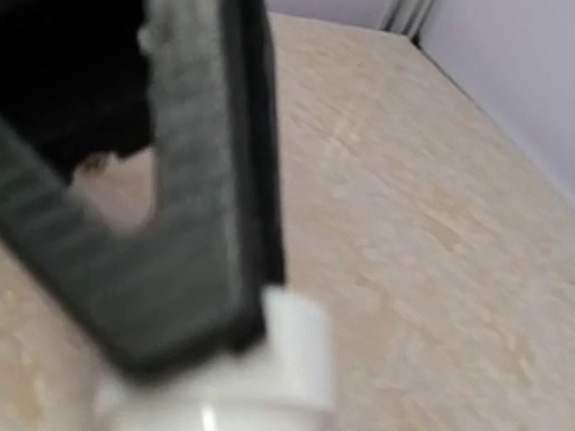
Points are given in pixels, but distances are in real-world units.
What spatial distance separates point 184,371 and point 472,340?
0.447m

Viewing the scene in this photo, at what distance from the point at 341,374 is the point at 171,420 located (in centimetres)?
36.2

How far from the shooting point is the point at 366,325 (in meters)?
0.480

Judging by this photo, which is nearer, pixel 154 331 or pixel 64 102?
pixel 154 331

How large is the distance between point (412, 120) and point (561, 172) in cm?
17.0

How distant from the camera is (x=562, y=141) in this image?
2.606ft

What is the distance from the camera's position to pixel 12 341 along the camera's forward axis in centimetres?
36.5

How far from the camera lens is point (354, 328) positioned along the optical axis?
475 millimetres

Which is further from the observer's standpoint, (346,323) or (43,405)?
(346,323)

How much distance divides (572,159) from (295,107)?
293mm

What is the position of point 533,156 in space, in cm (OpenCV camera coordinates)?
(24.6, -5.7, 82.5)

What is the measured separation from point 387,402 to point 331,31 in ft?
1.617

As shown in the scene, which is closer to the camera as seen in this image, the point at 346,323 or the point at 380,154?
the point at 346,323

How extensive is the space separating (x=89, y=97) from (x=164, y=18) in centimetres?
5.4

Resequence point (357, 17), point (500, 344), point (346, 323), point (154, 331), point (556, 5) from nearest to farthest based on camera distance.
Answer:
1. point (154, 331)
2. point (346, 323)
3. point (500, 344)
4. point (556, 5)
5. point (357, 17)

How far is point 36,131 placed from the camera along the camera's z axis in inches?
5.50

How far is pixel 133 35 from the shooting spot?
14.7 centimetres

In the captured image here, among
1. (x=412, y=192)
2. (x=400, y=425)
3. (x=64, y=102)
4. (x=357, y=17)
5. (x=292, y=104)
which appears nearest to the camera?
(x=64, y=102)

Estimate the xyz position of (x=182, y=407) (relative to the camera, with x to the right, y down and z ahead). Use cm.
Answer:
(-1.1, 2.0, 8.5)

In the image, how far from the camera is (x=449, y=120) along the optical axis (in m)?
0.775

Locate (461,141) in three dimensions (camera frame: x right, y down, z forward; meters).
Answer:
(0.156, -0.065, 0.747)

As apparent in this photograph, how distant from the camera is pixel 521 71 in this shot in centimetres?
83.8

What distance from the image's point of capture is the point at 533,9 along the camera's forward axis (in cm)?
82.4
